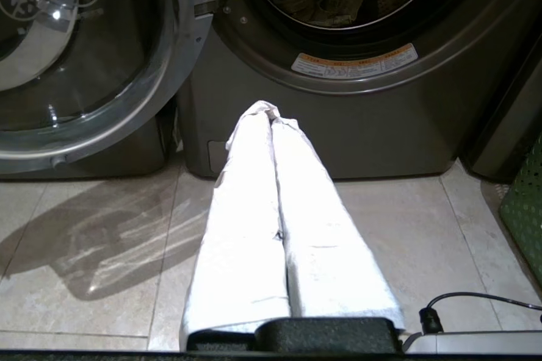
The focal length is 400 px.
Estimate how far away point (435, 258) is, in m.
0.856
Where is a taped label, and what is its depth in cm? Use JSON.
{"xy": [326, 69], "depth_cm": 79.2}
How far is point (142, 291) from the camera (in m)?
0.820
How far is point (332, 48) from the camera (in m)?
0.783
